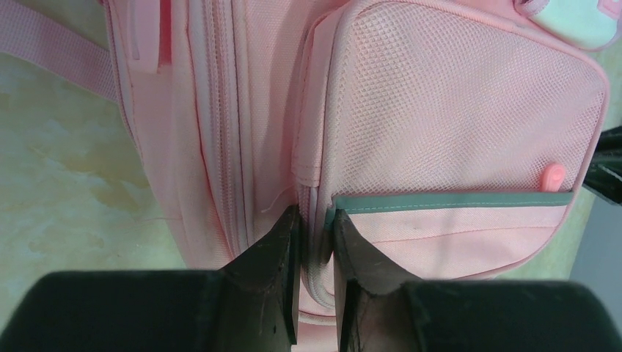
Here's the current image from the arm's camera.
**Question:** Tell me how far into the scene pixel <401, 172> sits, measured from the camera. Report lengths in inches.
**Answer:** 5.8

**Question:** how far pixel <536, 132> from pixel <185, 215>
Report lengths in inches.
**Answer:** 7.9

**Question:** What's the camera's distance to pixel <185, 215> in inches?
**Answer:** 6.0

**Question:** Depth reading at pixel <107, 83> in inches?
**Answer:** 7.2

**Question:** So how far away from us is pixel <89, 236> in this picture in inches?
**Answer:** 7.7

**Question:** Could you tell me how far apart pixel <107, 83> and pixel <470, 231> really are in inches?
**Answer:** 9.0

